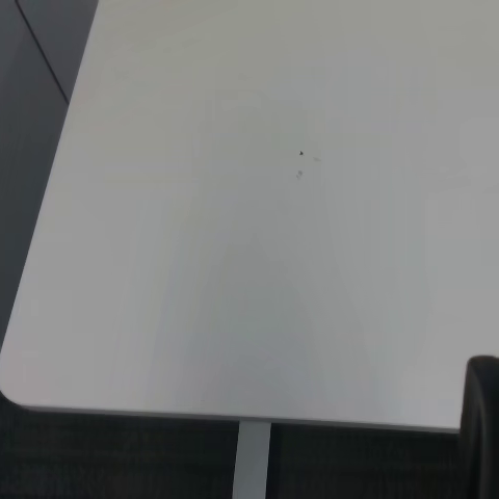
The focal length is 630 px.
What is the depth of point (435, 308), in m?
0.499
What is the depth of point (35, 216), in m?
1.054
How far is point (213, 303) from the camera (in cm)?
50.1
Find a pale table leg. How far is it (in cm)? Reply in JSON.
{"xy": [253, 452], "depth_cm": 115.9}
